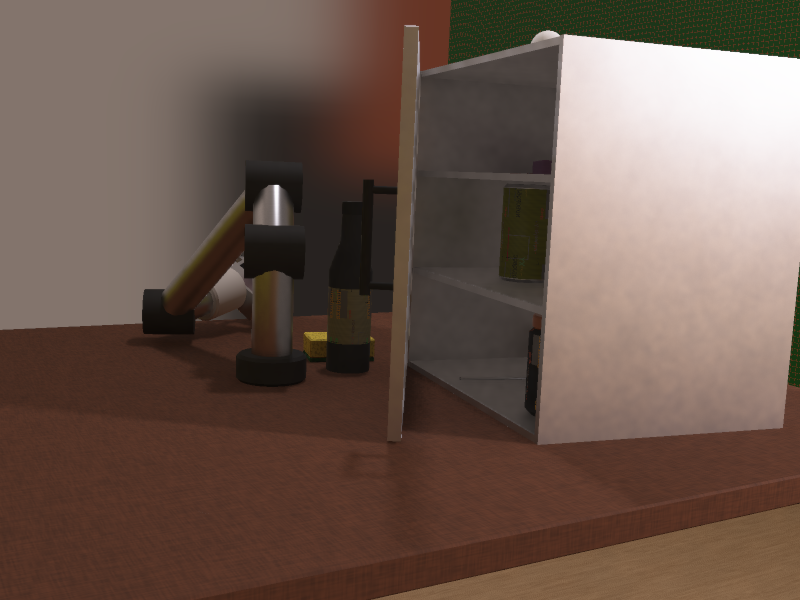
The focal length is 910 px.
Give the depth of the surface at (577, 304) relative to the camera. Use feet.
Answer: 3.1
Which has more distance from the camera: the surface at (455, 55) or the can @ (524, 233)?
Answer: surface at (455, 55)
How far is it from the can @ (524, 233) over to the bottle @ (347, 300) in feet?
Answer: 0.8
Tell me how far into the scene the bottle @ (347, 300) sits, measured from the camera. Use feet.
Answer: 4.0
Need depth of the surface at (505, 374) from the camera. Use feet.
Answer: 4.0
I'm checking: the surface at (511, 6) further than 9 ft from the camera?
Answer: yes
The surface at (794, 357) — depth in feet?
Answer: 14.5
